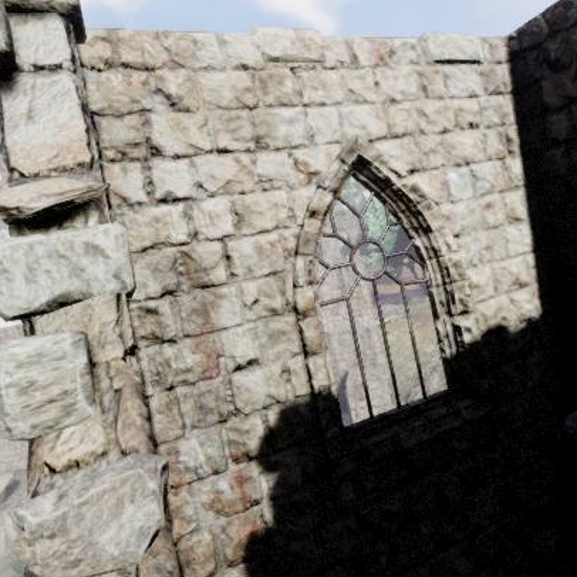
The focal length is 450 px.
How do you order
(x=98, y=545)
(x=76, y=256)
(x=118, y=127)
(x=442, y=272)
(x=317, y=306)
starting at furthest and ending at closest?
(x=442, y=272) > (x=317, y=306) > (x=118, y=127) > (x=76, y=256) > (x=98, y=545)

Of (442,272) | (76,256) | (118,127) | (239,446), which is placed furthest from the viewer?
(442,272)

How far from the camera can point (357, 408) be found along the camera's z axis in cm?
2566

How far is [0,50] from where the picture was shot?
2263mm

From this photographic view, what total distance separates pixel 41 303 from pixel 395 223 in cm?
394

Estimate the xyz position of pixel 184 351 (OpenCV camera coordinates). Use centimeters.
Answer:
(-92, 55, 423)

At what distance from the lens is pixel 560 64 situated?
498cm

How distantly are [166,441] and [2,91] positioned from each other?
2950mm

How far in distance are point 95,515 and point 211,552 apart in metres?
3.19

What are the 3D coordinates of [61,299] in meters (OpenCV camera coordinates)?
(-1.03, 0.04, 2.21)

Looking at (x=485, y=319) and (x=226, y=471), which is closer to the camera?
(x=226, y=471)

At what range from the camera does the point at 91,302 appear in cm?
226

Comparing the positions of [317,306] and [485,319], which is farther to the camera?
[485,319]

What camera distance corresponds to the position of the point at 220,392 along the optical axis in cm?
433

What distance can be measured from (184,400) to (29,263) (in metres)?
2.34

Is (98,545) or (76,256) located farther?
(76,256)

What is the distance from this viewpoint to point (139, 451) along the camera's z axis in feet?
6.12

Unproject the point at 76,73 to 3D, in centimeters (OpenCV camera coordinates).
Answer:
(-116, -120, 255)

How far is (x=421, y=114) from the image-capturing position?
514cm

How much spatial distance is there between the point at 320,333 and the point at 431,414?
5.28ft

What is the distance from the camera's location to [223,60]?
4.41 meters

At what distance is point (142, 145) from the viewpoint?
4158 mm

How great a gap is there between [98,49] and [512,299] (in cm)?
522
